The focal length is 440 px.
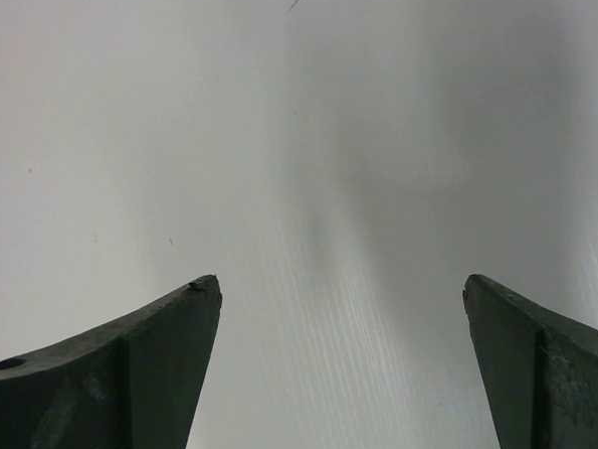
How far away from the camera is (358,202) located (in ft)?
0.78

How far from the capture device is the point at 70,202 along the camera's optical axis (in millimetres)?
318

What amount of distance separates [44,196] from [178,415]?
26.6 centimetres

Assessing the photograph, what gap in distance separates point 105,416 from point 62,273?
0.28m

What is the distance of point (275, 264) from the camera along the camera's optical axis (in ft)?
0.86

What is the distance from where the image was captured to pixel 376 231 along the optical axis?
0.24 meters

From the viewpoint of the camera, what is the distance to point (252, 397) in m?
0.28

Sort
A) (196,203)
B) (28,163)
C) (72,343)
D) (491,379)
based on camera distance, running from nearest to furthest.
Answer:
(72,343)
(491,379)
(196,203)
(28,163)

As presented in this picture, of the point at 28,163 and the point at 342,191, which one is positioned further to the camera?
the point at 28,163

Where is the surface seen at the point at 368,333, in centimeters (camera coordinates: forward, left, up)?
(24.4, -3.9, -6.1)

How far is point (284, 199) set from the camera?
0.838ft

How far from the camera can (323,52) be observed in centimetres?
23.9

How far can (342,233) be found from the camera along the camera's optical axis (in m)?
0.24

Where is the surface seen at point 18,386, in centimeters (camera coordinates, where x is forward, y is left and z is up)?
(6.4, 3.9, -2.2)

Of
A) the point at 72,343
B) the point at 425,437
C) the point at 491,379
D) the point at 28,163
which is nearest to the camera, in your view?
the point at 72,343

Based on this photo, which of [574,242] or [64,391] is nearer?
[64,391]

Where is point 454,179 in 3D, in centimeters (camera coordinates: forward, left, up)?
(21.8, -7.9, 2.3)

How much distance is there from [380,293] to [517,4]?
0.525 feet

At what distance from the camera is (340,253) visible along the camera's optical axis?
0.25 metres

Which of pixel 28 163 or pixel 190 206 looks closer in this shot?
pixel 190 206

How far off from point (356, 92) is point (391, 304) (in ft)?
0.38

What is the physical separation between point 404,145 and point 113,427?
185 mm

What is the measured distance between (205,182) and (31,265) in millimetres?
163
